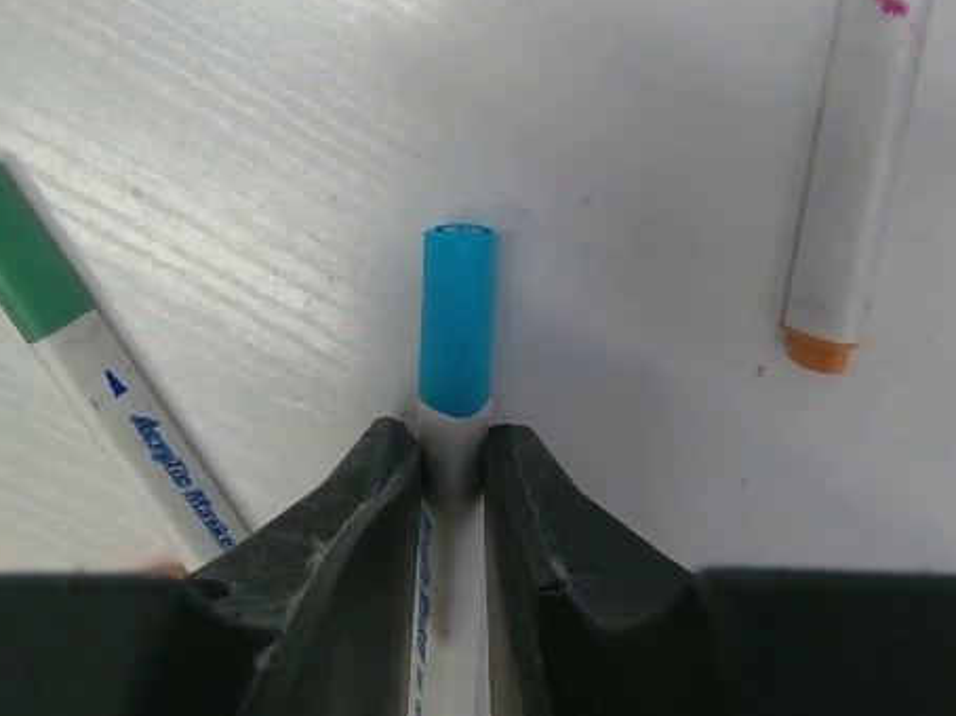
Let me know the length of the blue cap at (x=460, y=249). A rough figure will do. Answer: close to 3 centimetres
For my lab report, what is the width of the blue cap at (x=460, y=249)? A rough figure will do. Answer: Just about 1 centimetre.
